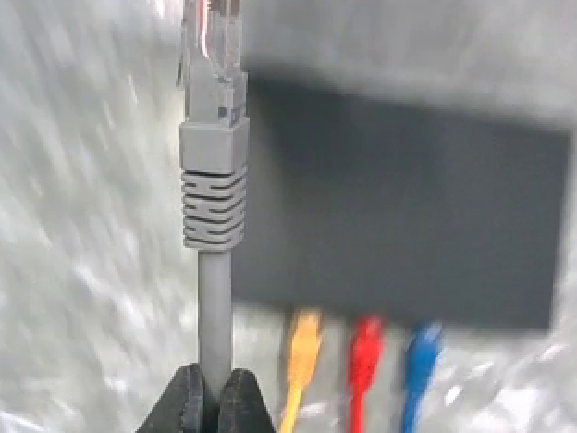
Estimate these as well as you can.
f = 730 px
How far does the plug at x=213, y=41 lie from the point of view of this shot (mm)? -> Roughly 117 millimetres.
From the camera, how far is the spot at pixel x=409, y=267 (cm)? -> Roughly 32.7 centimetres from the viewpoint.
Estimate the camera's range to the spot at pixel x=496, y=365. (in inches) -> The camera is 14.2 inches from the spot at pixel x=496, y=365.
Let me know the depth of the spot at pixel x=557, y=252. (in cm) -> About 34.5 centimetres from the camera.
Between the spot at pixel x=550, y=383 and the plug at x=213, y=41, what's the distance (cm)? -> Just about 31.1 centimetres.
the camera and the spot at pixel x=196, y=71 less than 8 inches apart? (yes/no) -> yes
